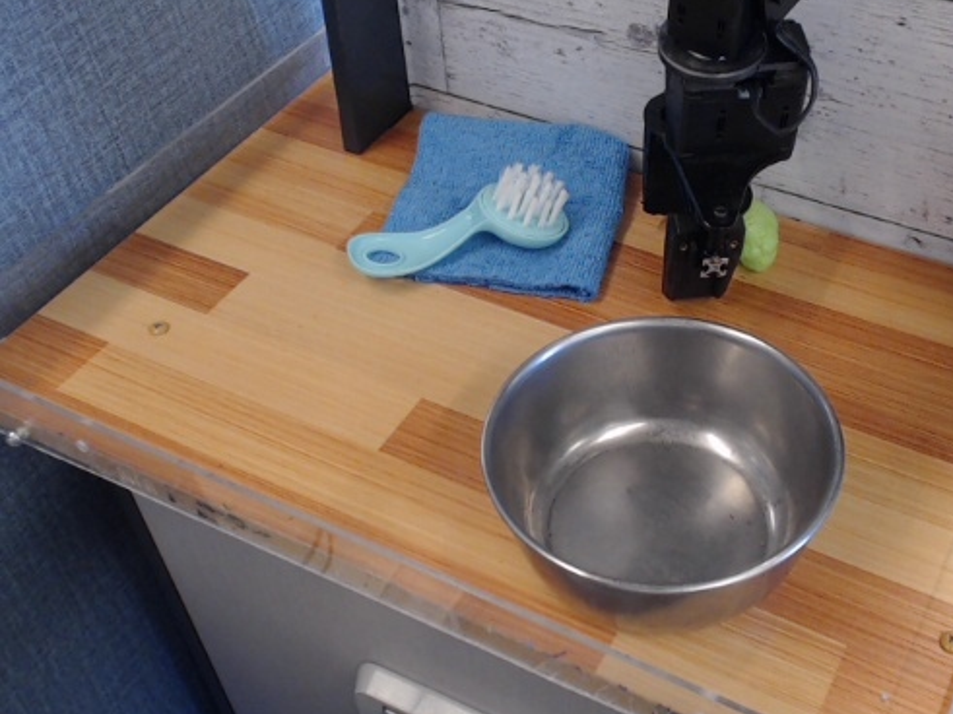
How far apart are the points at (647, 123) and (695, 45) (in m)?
0.084
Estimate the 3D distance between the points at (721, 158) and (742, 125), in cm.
1.7
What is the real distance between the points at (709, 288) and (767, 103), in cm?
8.8
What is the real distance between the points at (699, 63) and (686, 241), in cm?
7.0
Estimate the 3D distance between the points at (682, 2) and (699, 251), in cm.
9.7
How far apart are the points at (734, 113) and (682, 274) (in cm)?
6.9
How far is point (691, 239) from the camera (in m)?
0.458
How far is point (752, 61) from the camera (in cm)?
42.5
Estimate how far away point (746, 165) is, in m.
0.457
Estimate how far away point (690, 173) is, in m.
0.454
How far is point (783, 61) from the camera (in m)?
0.429
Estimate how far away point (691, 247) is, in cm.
46.1
